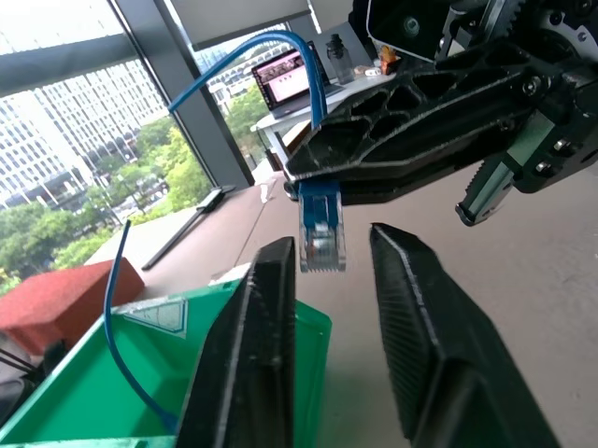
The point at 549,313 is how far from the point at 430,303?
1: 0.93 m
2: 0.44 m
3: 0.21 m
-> 3: 0.21 m
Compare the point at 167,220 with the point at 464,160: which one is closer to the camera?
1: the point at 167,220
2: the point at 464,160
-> 2: the point at 464,160
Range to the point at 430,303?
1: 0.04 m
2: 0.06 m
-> 2: 0.06 m
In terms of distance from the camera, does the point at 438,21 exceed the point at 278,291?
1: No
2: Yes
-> 2: Yes
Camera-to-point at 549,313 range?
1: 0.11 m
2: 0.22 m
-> 2: 0.22 m
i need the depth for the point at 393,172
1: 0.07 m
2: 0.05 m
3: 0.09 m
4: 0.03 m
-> 3: 0.09 m
